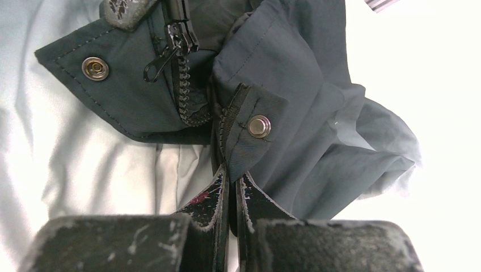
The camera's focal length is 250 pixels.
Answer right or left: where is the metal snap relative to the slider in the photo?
Right
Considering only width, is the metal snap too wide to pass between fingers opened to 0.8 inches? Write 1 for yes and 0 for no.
0
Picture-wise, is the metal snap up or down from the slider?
Down
